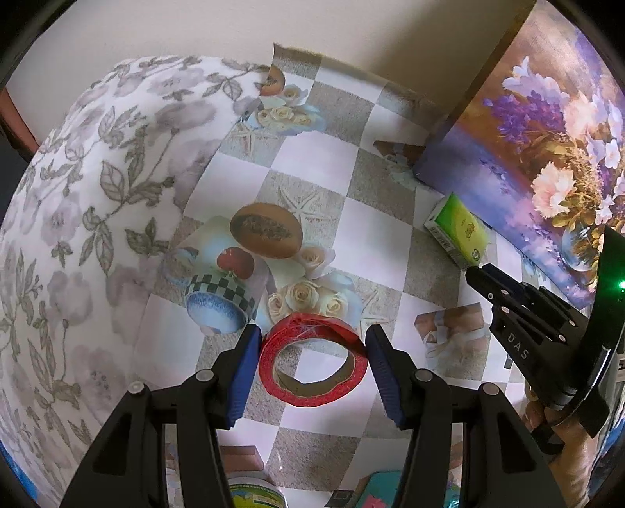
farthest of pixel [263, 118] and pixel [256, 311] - Pixel [263, 118]
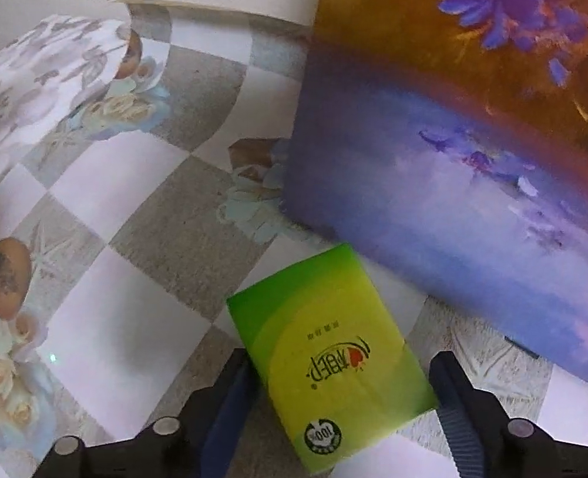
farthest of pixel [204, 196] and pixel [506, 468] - Pixel [204, 196]
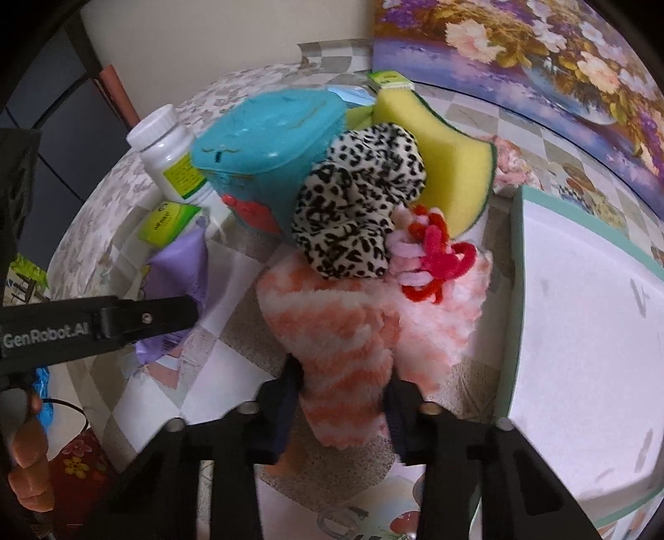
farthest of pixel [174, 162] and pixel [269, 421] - Pixel [174, 162]
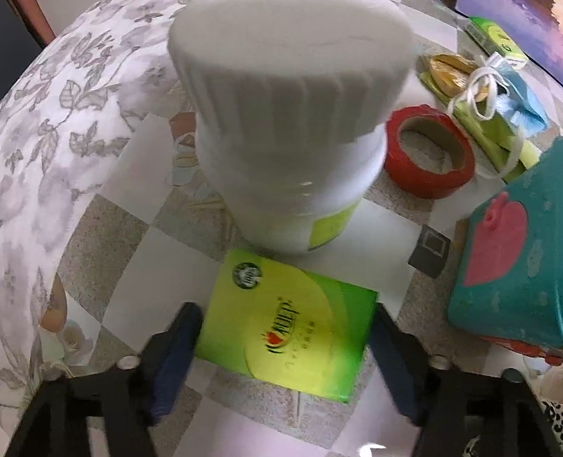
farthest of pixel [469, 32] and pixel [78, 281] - Pixel [469, 32]
